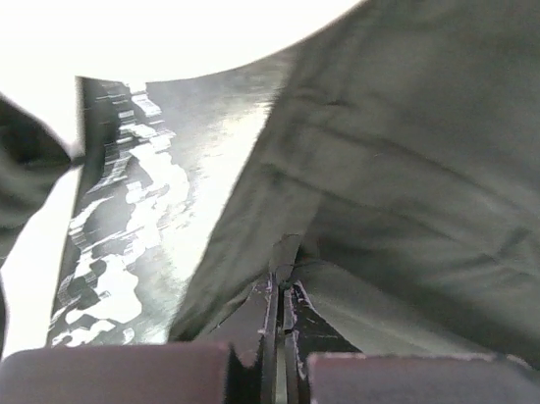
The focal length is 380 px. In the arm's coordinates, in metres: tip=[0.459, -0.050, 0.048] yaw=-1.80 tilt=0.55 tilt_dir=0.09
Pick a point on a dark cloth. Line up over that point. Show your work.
Dark cloth: pixel (429, 144)
Where the gripper would land: (294, 264)
Offset right in the picture ≈ 0.052 m
Offset up in the picture ≈ 0.054 m
Picture right, in the arm's axes = (cos(yaw), sin(yaw)) = (cos(-1.80), sin(-1.80)) = (-0.227, -0.974)
Picture up, in the arm's axes = (-sin(yaw), cos(yaw)) = (0.974, -0.227)
Move = offset right · picture right + offset up · picture up = 0.052 · (-0.227, -0.974) + 0.054 · (0.974, -0.227) = (0.041, -0.063) m
Target = tip + move = (0.459, -0.050) + (0.041, -0.063) = (0.500, -0.113) m
Length of the move = √(0.041² + (-0.063)²) = 0.075 m
Lined up before moving (within 0.02 m)? 0.075 ≥ 0.02, so no
